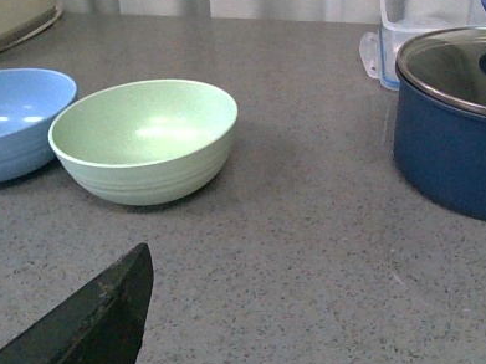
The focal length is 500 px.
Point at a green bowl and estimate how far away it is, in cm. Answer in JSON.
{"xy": [147, 141], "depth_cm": 42.4}
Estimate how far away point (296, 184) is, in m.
0.391
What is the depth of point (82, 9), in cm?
80.7
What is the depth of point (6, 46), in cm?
66.1
